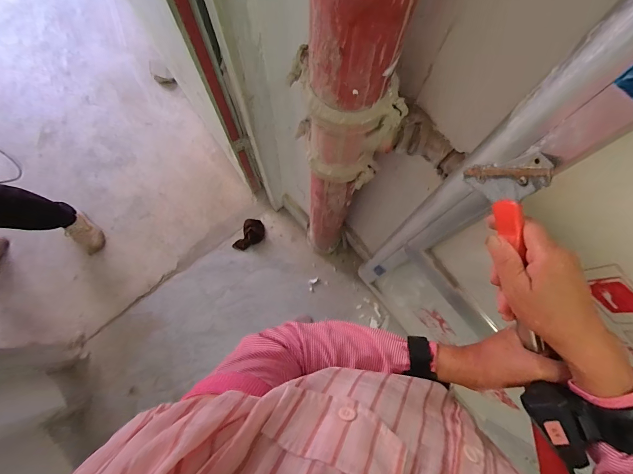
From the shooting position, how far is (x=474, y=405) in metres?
1.101

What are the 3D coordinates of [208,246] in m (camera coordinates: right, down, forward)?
(-0.445, 0.038, 1.327)

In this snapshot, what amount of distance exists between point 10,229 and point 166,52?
0.956 m

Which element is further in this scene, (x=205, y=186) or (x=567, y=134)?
(x=205, y=186)

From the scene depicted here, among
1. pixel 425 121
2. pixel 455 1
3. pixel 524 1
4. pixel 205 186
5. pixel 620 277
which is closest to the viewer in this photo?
pixel 620 277

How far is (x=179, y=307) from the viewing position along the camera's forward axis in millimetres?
1254

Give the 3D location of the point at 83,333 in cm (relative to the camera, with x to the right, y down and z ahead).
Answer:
(-93.7, 38.7, 129.9)

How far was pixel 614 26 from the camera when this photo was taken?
18.9 cm

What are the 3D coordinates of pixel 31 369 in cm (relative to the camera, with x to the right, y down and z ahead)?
(-96.2, 44.6, 109.2)

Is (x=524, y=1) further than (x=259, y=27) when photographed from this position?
No

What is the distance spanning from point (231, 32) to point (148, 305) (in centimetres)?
105.2

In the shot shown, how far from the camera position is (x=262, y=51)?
2.012ft

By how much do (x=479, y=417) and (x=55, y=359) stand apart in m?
1.493

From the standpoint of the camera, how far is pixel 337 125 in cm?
45.4

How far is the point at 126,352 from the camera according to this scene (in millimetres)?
1265

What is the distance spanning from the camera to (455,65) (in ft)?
1.416

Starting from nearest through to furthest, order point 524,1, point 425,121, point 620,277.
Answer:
point 620,277 → point 524,1 → point 425,121

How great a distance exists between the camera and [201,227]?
4.677ft

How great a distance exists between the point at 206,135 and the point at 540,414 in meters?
1.515

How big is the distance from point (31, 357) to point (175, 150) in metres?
0.952

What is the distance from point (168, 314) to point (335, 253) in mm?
692

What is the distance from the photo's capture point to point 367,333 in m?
0.375

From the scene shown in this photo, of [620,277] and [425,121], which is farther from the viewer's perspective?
[425,121]
